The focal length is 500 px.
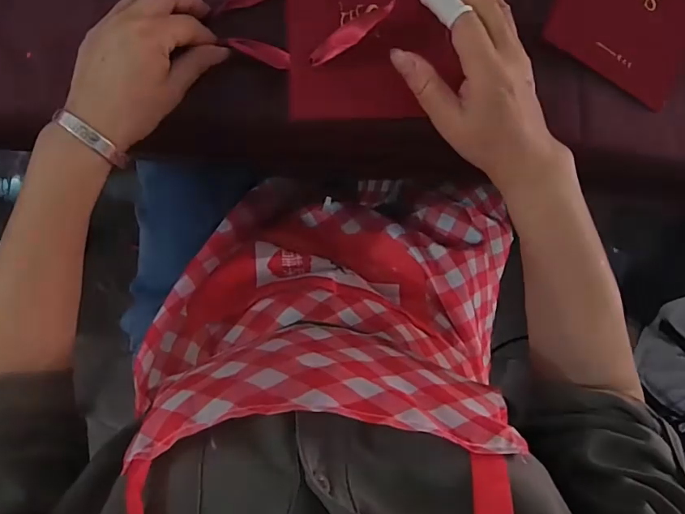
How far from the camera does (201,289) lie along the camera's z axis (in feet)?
1.428

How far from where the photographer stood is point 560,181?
30.9cm

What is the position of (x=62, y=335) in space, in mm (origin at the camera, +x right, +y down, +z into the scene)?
(-185, 54, 291)

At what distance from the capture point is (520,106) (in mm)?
284

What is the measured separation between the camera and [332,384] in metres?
0.239

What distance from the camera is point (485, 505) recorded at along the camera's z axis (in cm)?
19.8

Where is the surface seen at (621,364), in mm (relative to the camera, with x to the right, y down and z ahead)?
(206, 81, 319)

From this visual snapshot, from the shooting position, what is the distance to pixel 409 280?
0.506 metres

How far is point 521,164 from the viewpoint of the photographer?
301 mm

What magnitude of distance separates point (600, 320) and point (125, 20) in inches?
14.64

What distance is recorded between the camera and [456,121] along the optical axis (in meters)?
0.300

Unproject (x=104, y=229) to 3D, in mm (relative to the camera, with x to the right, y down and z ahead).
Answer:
(-624, -69, 1202)

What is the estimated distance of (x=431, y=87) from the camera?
0.296 metres
